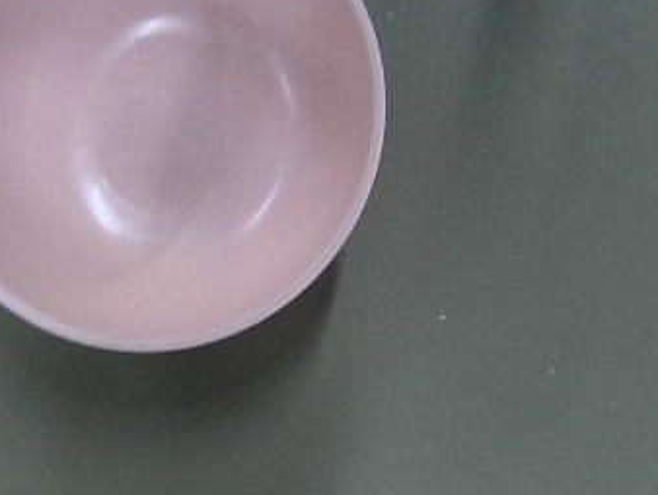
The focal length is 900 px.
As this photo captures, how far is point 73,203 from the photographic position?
0.955 ft

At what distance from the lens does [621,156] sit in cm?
30.0

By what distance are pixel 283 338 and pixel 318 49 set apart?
0.094m

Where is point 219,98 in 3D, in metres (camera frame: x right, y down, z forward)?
(-0.037, -0.050, 0.300)

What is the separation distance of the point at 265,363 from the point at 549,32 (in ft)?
0.471

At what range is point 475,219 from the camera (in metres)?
0.299

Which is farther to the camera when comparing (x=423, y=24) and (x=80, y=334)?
(x=423, y=24)

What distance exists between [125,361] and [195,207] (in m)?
0.057

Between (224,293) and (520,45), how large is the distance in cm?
12.6

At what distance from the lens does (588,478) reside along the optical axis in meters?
0.297

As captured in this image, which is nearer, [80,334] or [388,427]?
[80,334]

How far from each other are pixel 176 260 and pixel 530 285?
11.7cm

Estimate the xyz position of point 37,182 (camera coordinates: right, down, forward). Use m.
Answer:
(-0.094, -0.021, 0.286)

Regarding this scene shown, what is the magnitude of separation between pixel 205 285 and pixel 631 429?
0.146 meters

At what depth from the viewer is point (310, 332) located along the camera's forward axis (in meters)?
0.299

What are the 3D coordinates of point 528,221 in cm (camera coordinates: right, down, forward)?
(6.5, -0.9, 29.9)

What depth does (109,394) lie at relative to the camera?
29.8cm

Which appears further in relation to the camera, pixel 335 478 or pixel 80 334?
pixel 335 478

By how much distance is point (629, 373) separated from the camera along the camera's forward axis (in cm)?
29.8

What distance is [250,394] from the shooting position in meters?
0.298

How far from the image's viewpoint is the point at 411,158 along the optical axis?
300 mm
